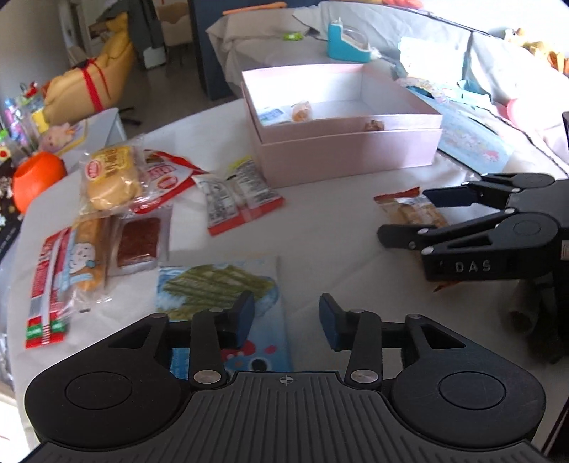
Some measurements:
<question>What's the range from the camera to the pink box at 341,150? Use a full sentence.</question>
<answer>The camera sees the pink box at 341,150 at a depth of 23.8 cm.</answer>
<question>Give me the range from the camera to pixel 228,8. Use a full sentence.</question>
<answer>The image puts pixel 228,8 at a depth of 121.9 cm.</answer>
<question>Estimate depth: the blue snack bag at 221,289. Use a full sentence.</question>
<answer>The blue snack bag at 221,289 sits 16.7 cm from the camera.</answer>
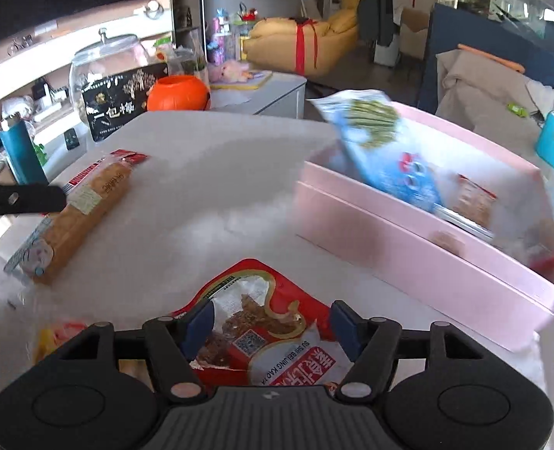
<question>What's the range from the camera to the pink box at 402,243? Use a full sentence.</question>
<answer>The camera sees the pink box at 402,243 at a depth of 16.5 cm.</answer>
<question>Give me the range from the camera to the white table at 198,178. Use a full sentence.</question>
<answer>The image puts the white table at 198,178 at a depth of 28.4 cm.</answer>
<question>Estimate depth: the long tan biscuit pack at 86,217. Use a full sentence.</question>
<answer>The long tan biscuit pack at 86,217 sits 21.1 cm from the camera.</answer>
